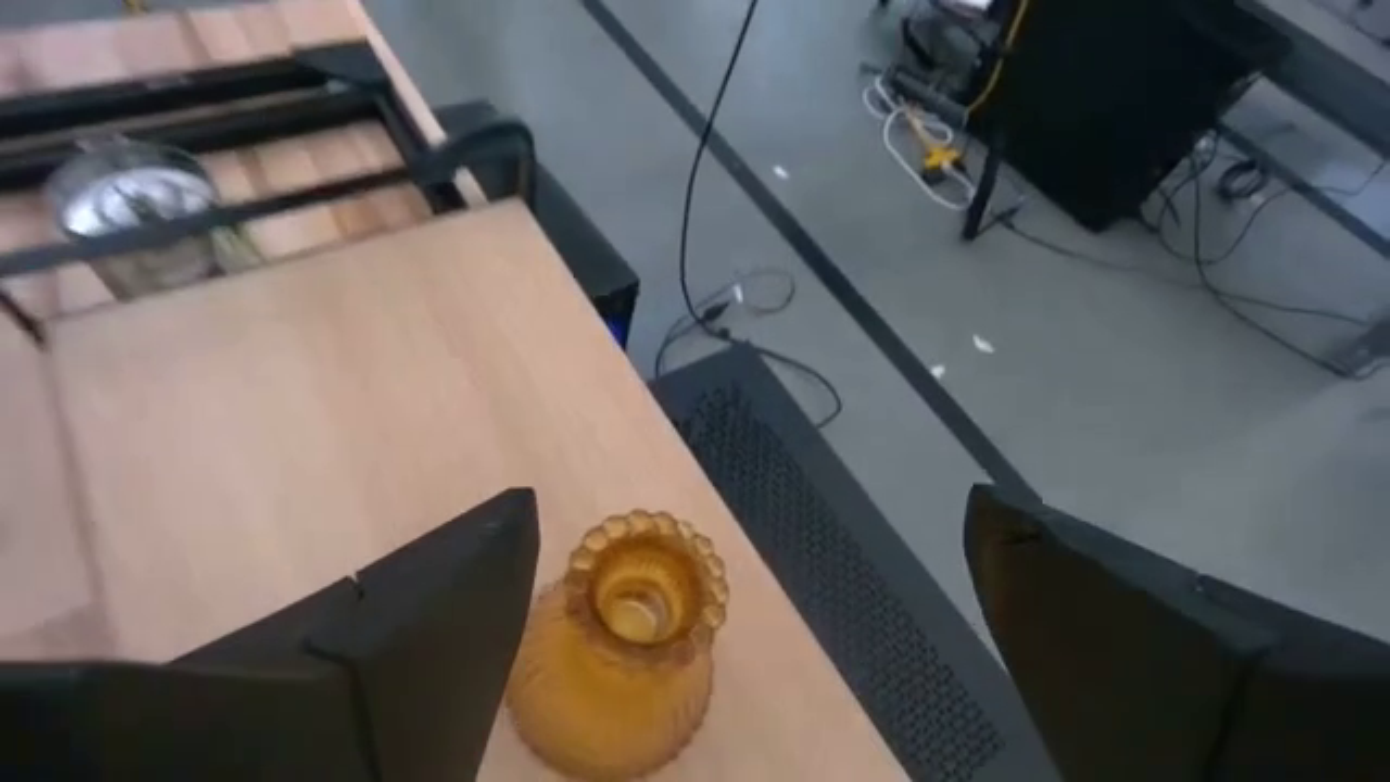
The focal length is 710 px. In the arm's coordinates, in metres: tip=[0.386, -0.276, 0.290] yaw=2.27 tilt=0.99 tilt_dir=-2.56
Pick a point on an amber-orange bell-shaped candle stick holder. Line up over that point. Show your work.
Amber-orange bell-shaped candle stick holder: at (626, 648)
Spot straight below the gripper: (675, 653)
Offset right in the image ≈ -0.011 m
Offset up in the image ≈ 0.000 m
Image right, in the arm's axes = (cos(yaw), sin(yaw)) = (cos(2.27), sin(2.27)) = (-0.644, 0.765)
Image up, in the arm's axes = (-sin(yaw), cos(yaw)) = (-0.765, -0.644)
Move = offset right * image right + offset up * image up = -0.011 * (-0.644, 0.765) + 0.000 * (-0.765, -0.644) = (0.007, -0.008) m
New position = tip + move = (0.386, -0.276) + (0.007, -0.008) = (0.393, -0.284) m
Distance to move = sqrt(0.007^2 + (-0.008)^2) = 0.011 m
Lined up before the move (within 0.02 m)? 0.011 < 0.02, so yes
